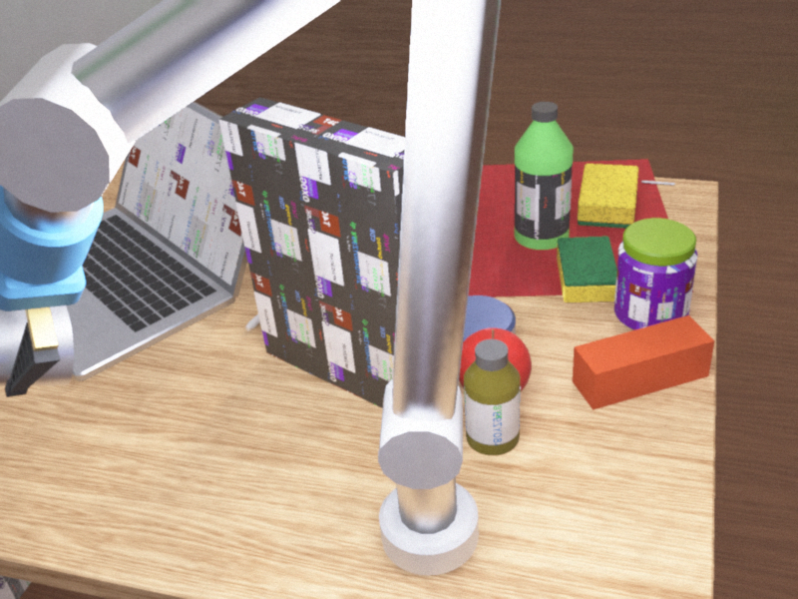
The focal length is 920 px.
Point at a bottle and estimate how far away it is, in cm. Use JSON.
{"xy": [492, 400], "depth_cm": 83.8}
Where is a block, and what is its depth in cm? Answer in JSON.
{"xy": [641, 361], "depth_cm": 90.3}
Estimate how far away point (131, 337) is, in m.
1.05
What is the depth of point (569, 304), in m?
1.06
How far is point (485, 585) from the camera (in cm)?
76.4
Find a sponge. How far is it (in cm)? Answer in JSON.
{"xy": [607, 196], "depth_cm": 118.5}
